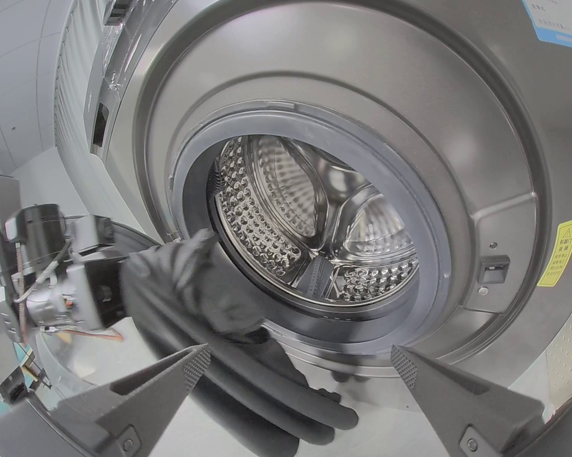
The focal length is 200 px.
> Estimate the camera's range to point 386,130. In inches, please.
Around 4 in
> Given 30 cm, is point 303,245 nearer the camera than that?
No
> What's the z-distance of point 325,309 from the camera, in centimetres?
Around 32 cm
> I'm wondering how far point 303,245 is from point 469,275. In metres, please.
Around 0.49 m
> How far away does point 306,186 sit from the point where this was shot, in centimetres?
Around 48 cm
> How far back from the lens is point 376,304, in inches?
Around 10 in
